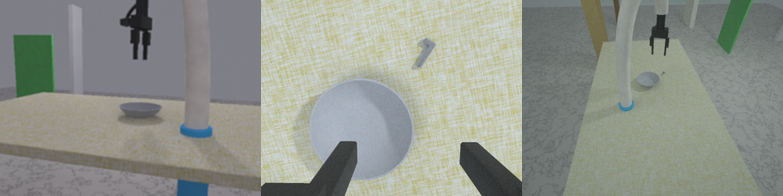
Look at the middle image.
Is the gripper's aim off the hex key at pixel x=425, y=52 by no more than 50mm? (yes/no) no
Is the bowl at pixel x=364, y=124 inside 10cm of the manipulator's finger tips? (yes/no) no
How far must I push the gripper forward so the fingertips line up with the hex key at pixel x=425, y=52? about 19.3cm
